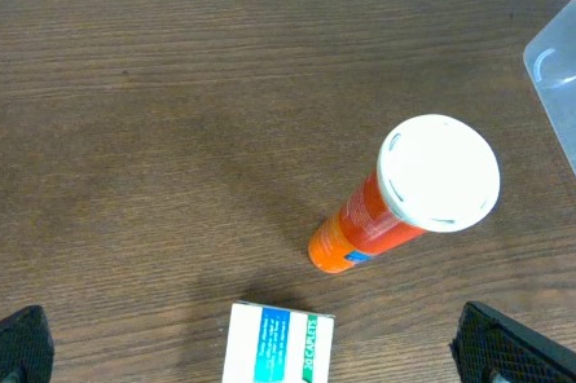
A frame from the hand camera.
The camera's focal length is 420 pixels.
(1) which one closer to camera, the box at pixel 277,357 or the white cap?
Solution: white cap
